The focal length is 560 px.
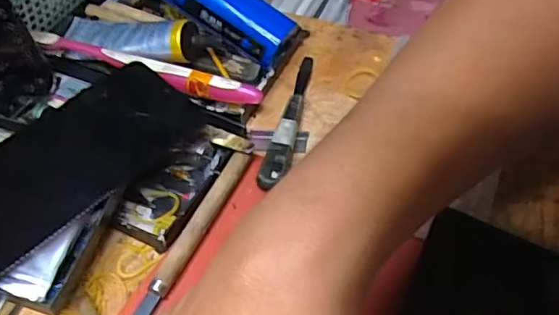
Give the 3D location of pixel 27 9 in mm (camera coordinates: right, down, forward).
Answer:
(-183, -107, 396)

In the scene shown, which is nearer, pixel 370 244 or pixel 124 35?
pixel 370 244

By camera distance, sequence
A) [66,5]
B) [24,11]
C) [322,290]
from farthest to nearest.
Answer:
[66,5] → [24,11] → [322,290]

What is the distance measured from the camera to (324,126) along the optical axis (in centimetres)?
37.8

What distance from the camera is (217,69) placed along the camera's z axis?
39.8cm

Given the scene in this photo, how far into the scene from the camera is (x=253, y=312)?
16.3cm

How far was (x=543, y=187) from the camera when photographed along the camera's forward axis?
33.8 cm

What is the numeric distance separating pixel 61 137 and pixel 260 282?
0.639 feet

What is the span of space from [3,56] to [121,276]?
0.559ft

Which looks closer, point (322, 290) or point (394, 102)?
point (322, 290)

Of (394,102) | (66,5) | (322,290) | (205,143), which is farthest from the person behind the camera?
(66,5)

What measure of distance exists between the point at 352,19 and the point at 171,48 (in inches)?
7.97

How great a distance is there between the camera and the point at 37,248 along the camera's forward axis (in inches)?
10.78

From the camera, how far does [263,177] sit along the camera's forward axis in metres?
0.329

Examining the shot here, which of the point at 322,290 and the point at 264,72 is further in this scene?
the point at 264,72

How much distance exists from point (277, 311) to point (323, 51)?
0.295m

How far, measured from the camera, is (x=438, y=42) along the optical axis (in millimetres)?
216

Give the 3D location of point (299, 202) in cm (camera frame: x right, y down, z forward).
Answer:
(0.6, 1.4, 17.6)

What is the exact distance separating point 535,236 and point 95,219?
0.789 feet

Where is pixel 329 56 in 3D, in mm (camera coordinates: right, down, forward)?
(37, -76, 425)

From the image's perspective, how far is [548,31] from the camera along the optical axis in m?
0.213

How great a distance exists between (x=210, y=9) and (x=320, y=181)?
247 mm

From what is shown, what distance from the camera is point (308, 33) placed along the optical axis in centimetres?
43.7
